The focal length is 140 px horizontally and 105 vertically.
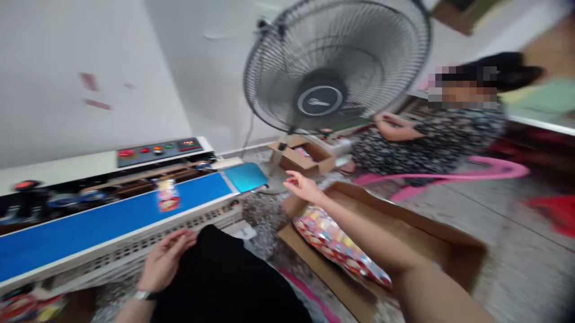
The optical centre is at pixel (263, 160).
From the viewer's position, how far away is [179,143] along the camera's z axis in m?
0.537

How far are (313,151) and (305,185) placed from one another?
77.0 centimetres

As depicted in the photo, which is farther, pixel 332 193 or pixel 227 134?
pixel 227 134

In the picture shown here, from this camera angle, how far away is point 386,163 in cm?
94.2

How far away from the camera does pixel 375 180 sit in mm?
1073

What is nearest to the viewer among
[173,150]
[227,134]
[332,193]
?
[173,150]

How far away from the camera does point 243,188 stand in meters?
0.524

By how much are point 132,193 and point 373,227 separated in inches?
26.58

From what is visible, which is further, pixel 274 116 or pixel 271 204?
pixel 271 204

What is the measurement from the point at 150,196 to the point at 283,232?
1.656 feet

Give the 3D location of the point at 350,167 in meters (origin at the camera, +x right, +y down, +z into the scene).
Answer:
(0.705, 0.081, 1.153)

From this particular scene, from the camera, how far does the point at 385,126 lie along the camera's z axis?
37.67 inches

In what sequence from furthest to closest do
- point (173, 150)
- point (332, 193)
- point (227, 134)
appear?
point (227, 134) → point (332, 193) → point (173, 150)

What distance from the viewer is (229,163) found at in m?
0.591

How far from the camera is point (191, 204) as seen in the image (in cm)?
45.7

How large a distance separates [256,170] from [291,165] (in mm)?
339

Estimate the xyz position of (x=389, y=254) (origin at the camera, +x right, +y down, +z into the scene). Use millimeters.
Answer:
(223, 221, 250)

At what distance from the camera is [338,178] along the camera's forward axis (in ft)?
3.987

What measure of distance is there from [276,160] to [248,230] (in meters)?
0.544

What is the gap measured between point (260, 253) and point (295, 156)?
2.355 ft

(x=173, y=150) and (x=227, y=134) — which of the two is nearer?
(x=173, y=150)

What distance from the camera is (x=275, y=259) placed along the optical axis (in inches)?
28.42

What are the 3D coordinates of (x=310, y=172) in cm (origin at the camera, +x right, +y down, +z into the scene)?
(30.6, 10.8, 91.6)
